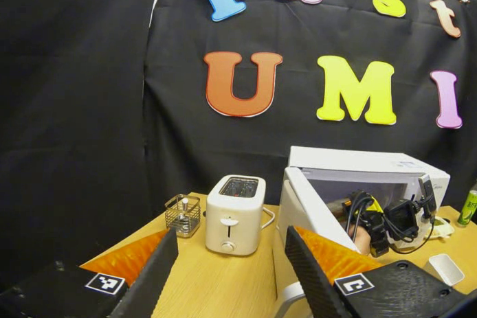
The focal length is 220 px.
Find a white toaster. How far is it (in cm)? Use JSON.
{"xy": [236, 198], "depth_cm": 43.3}
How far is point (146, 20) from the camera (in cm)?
71.9
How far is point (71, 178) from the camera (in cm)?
56.6
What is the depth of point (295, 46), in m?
0.774
